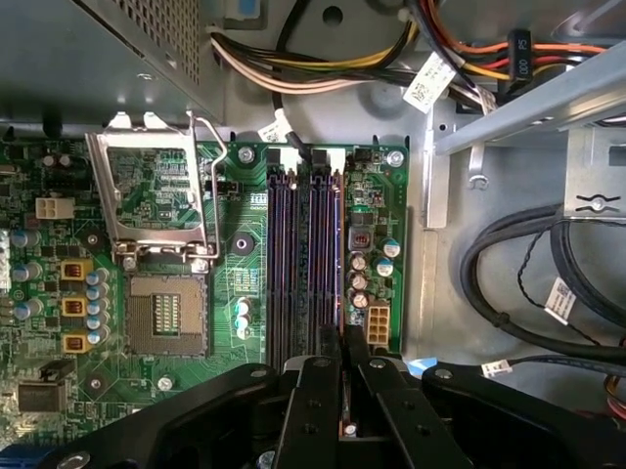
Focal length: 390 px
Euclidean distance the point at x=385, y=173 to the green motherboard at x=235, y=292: 3.7 inches
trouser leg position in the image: no trouser leg in view
